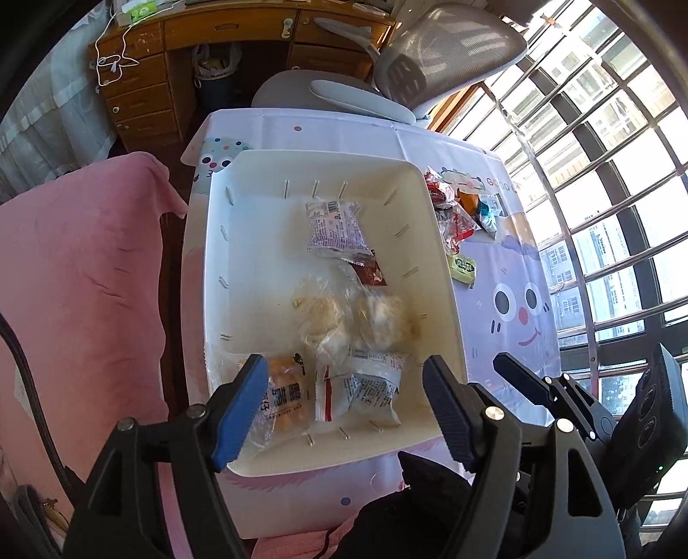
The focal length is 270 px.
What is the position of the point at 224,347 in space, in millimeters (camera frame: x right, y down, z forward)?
(-122, 58, 251)

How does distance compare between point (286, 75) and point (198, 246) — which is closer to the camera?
point (198, 246)

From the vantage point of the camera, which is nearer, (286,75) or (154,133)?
(286,75)

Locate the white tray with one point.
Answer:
(433, 241)

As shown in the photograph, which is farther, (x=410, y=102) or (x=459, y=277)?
(x=410, y=102)

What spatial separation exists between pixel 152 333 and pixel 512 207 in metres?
0.858

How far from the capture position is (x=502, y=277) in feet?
1.367

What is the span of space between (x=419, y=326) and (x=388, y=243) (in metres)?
0.121

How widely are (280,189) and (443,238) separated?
9.08 inches

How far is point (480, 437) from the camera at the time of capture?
0.066m

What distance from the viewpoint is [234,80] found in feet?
3.162

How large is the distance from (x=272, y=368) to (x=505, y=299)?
0.397 metres

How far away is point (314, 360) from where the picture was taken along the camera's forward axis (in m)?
0.279

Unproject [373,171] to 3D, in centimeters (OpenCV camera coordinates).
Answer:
(4.0, -15.2, 31.2)

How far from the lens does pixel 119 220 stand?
380 mm

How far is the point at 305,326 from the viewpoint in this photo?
0.292 metres

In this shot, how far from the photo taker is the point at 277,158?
26.6 centimetres

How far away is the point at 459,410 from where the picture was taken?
3.07 inches
